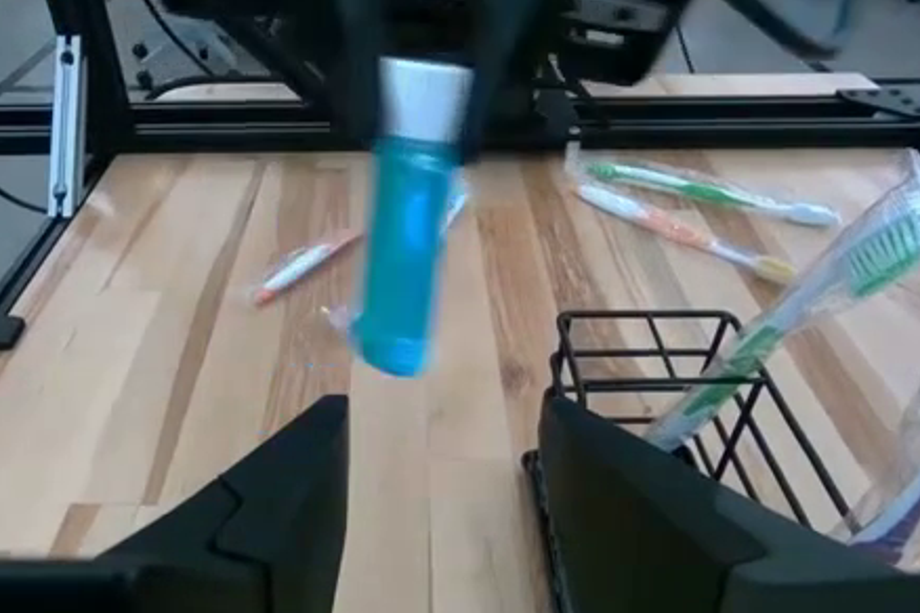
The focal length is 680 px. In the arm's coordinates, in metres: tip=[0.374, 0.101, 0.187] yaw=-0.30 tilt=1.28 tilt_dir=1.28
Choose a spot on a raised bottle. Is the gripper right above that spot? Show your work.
Raised bottle: pixel (406, 217)
Spot straight below the gripper: below the picture
Error right in the picture ≈ -0.004 m
Error up in the picture ≈ 0.095 m
Picture right, in the arm's axes = (cos(yaw), sin(yaw)) = (cos(-0.30), sin(-0.30)) = (0.955, -0.296)
Picture up, in the arm's axes = (-sin(yaw), cos(yaw)) = (0.296, 0.955)
Move = error right * picture right + error up * picture up = -0.004 * (0.955, -0.296) + 0.095 * (0.296, 0.955) = (0.024, 0.092) m
Target = tip + move = (0.374, 0.101) + (0.024, 0.092) = (0.398, 0.193) m
Length of the move = sqrt(0.024^2 + 0.092^2) = 0.095 m
Lined up (within 0.02 m)? 0.095 >= 0.02, so no
